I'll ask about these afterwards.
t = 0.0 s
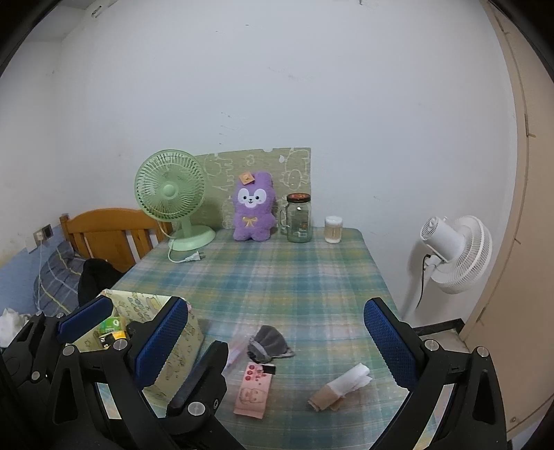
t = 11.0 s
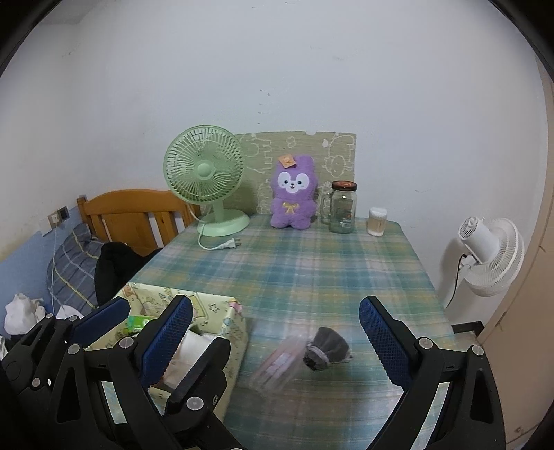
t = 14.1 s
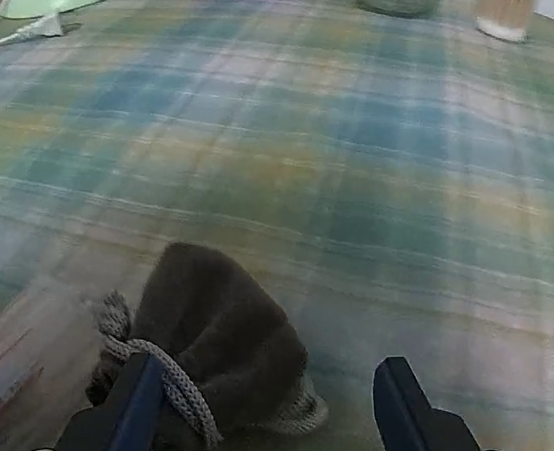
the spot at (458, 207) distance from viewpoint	22 cm
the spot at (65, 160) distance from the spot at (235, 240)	12 cm
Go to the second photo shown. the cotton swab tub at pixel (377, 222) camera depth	56 cm
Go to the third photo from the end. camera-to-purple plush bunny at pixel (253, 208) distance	65 cm
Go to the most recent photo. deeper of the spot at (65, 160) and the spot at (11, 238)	The spot at (65, 160)
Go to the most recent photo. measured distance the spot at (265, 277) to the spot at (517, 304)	10 cm
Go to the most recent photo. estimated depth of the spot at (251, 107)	29 cm
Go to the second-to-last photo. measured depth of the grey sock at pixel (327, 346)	25 cm
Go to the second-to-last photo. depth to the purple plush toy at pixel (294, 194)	60 cm
